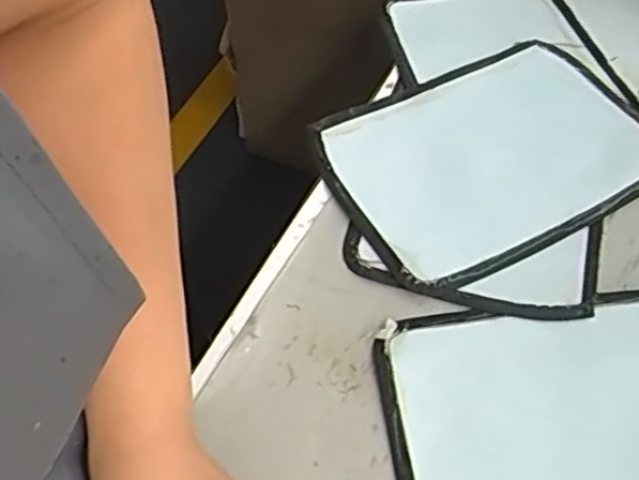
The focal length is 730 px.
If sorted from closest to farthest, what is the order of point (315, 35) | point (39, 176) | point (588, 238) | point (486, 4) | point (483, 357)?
point (39, 176), point (483, 357), point (588, 238), point (486, 4), point (315, 35)

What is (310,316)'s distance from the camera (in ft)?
1.42

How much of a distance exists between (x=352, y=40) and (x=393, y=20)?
0.76m

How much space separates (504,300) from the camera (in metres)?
0.43

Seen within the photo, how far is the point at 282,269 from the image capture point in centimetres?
45.0

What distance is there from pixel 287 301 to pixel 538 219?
16.5 centimetres

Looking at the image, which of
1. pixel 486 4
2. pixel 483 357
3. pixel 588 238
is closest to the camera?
pixel 483 357

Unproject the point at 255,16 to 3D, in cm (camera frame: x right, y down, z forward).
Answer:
(-12.6, -43.7, 142.4)

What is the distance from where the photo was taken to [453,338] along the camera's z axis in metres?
0.42

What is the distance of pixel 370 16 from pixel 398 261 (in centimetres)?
87.3

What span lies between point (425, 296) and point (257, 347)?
0.344 ft

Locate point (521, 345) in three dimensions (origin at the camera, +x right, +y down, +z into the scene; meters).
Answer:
(0.114, 0.060, 0.417)

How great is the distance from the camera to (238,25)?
1459mm

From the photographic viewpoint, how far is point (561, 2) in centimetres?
56.6

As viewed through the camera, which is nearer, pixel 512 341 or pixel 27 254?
pixel 27 254

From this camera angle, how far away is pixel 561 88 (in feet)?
1.73

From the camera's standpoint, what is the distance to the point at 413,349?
16.45 inches

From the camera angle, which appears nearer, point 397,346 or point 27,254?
point 27,254

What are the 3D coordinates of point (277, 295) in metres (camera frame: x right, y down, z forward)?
(-0.025, 0.033, 0.439)

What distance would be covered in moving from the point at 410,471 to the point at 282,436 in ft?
0.23

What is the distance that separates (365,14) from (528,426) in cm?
97.9

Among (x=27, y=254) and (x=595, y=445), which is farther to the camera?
(x=595, y=445)

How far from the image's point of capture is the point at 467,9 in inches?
22.33
